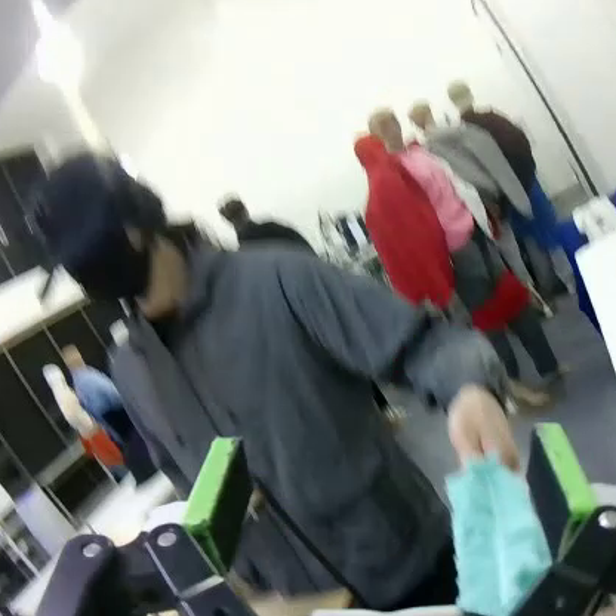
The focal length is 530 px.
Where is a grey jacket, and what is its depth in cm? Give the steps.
Location: (470, 150)
Endpoints: (442, 128), (529, 204)
Apparent size = √((529 − 442)² + (204 − 128)²) = 116 px
Physical size ≈ 72.5 cm
Depth = focal length × physical size / apparent size = 530 × 72.5 / 116 = 331.2 cm
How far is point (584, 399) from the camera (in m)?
2.309
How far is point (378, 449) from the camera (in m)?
0.801
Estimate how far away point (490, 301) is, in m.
2.481
